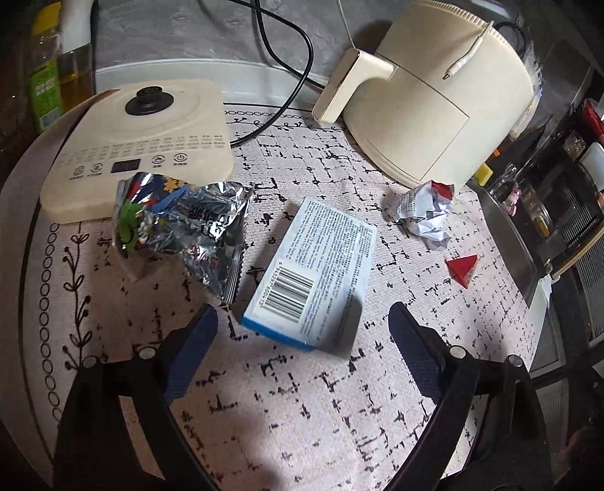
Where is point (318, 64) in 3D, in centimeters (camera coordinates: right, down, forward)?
(2.8, -29.6, 30.3)

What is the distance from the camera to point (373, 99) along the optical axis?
251 mm

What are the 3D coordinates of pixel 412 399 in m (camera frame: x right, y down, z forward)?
(0.086, 0.122, 0.134)

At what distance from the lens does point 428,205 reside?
20.6 centimetres

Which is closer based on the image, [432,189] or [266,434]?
[266,434]

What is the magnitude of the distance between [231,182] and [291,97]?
15.1 centimetres

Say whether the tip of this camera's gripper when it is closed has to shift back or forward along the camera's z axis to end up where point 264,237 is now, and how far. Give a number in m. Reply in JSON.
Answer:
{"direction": "forward", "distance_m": 0.042}

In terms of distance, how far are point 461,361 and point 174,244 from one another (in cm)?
14.7

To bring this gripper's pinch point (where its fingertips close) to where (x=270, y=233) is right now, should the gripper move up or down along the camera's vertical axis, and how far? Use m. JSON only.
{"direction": "up", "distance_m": 0.042}

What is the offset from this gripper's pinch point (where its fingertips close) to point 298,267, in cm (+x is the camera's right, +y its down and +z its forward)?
(-0.2, -1.9, 0.9)

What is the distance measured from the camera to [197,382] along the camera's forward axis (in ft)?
0.34

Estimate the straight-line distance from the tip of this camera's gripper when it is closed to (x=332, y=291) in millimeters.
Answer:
20

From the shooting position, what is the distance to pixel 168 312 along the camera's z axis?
0.12 meters

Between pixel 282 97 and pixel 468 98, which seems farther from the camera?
pixel 282 97

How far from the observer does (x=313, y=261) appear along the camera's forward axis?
0.14m

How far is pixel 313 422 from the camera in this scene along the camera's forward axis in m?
0.11

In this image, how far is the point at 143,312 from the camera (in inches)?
4.41

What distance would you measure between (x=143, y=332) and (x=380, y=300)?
0.562 ft

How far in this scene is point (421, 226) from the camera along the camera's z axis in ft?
0.69

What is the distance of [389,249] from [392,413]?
0.15m

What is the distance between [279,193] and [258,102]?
0.20m

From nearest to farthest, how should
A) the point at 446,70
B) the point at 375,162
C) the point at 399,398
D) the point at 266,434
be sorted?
the point at 266,434, the point at 399,398, the point at 446,70, the point at 375,162

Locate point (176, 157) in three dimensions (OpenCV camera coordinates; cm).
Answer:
(-9.5, -6.4, 14.9)

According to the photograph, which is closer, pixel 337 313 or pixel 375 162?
pixel 337 313

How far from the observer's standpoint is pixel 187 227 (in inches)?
4.99

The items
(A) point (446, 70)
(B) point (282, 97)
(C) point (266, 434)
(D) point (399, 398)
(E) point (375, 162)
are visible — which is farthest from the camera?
(B) point (282, 97)

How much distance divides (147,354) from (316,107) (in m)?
0.31
